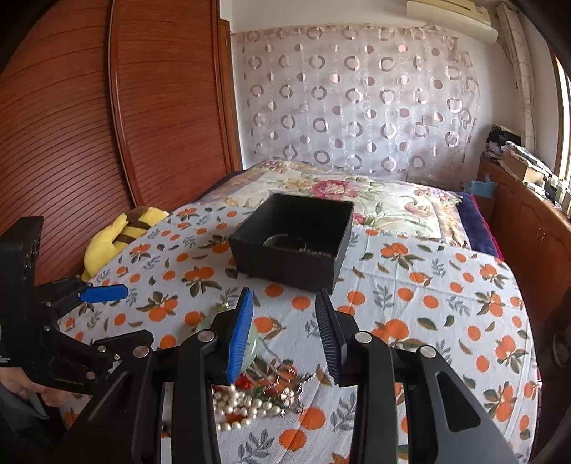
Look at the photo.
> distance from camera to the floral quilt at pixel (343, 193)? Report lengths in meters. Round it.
1.10 meters
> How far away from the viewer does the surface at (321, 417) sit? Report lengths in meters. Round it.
0.13 meters
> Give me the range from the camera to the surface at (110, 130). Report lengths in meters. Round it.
0.59 meters
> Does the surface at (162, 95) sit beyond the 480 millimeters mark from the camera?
yes
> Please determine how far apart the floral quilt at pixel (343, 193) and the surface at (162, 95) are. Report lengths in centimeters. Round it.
104 centimeters
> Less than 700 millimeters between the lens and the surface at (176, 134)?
no
